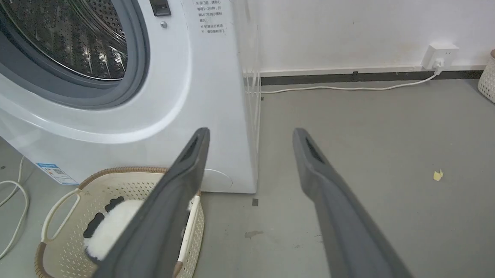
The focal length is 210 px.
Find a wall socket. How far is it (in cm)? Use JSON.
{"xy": [443, 51], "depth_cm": 74.4}
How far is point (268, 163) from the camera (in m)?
0.653
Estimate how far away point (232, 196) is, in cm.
58.2
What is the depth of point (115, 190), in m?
0.529
